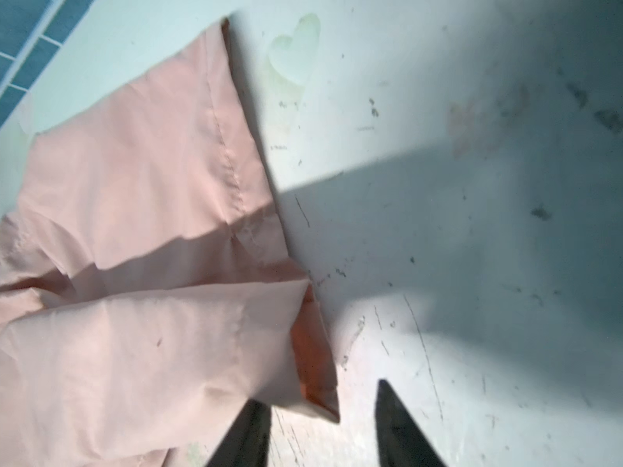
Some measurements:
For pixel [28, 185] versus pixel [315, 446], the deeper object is pixel [28, 185].
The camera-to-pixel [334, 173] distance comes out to 0.133 m.
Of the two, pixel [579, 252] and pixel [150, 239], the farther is pixel [150, 239].
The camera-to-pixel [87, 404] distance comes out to 0.158 m.
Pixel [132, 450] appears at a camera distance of 0.143 m.
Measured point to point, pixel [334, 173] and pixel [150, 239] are 0.146 m apart.
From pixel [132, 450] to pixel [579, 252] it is 0.223 m.
